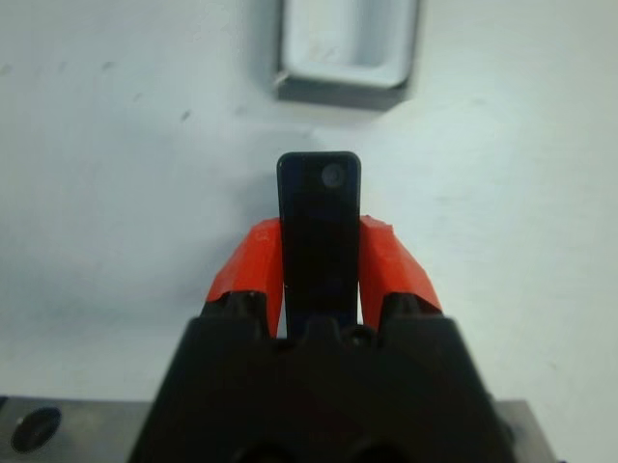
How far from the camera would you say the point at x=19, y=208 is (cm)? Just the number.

10.8

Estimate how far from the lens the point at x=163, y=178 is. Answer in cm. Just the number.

11.5

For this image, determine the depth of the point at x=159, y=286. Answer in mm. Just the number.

123

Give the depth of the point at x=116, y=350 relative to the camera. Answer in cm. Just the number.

12.4

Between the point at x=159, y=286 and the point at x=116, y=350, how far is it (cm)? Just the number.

3.4

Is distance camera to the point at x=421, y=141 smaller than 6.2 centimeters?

no

